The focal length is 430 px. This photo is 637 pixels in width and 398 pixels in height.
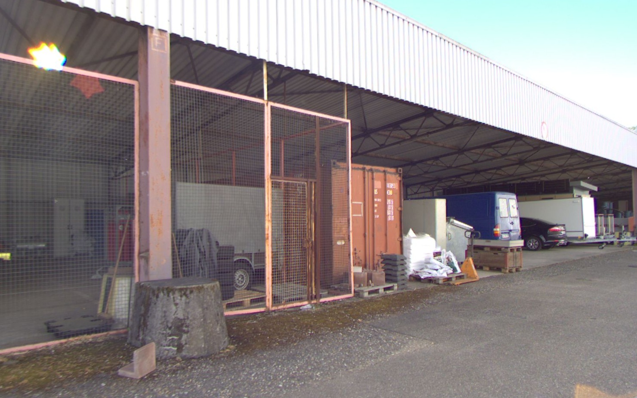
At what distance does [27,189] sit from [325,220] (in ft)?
45.5

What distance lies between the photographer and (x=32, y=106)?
11.6 meters

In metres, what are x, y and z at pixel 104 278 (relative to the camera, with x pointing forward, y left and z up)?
(5.71, 3.00, -1.07)

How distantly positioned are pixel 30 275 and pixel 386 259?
9.18 m

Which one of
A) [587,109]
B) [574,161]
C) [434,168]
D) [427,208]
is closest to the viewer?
[427,208]

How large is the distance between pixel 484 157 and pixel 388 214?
62.0ft

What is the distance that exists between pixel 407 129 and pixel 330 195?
10.9 meters

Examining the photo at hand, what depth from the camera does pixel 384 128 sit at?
56.7 ft

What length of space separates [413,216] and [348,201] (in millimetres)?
5278

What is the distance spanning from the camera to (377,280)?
8.58 m

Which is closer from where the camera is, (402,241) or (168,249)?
(168,249)

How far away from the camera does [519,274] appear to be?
11297 millimetres

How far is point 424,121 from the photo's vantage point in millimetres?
15745

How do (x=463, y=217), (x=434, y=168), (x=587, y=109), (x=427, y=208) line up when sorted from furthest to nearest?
1. (x=434, y=168)
2. (x=587, y=109)
3. (x=463, y=217)
4. (x=427, y=208)

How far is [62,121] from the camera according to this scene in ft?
43.9

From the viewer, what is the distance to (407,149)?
2250cm

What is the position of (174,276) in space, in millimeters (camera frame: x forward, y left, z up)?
(5939, 2070, -1071)

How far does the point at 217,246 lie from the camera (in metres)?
6.51

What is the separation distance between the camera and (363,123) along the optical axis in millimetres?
17124

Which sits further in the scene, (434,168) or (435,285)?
(434,168)

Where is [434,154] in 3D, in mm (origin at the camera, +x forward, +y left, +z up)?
(24528, -6352, 2371)

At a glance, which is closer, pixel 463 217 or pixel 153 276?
pixel 153 276

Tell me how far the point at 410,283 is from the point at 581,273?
5249 mm
